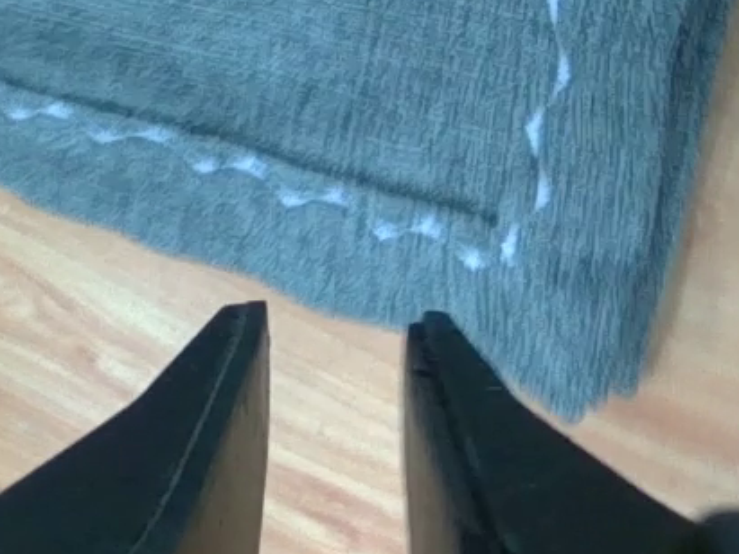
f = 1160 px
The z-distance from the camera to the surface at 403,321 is 23.0 cm.
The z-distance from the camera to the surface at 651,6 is 17.8 cm.
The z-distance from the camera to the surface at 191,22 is 21.6 cm.
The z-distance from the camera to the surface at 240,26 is 21.3 cm.
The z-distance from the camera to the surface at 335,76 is 20.9 cm.
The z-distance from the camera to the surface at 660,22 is 17.9 cm.
